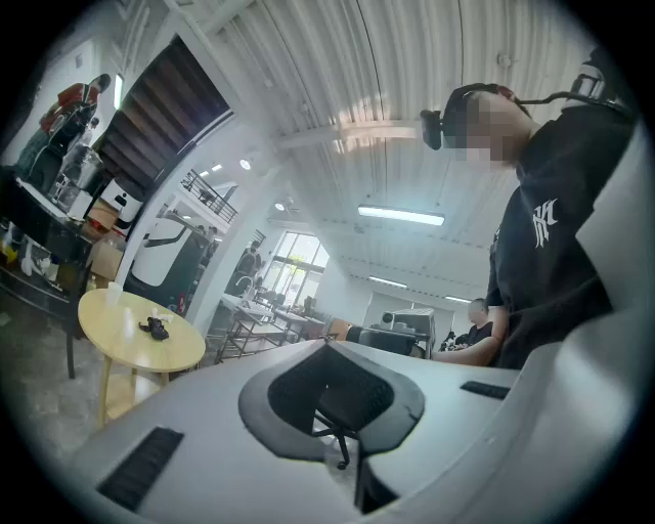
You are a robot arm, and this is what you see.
Q: How much farther than the surface at (436, 178) is the surface at (279, 163) from the camera, in feet? No need to be exact.
A: 1
Q: Can you tell me which is farther away, the surface at (353, 190) or the surface at (200, 258)?
A: surface at (353, 190)
Q: how far away is the surface at (277, 121) from the camera in this shot
[feet] No need to be exact.
A: 5
Q: How much distance lies between the surface at (436, 178) and the surface at (321, 137), point to point, in feet? No need to be exact.
A: 5
Q: Tell me: the surface at (321, 137) or the surface at (227, 200), which is nearer the camera?
A: surface at (321, 137)
Q: How far does the surface at (200, 258) sit from the surface at (353, 190), in feet? No need to be exact.
A: 8
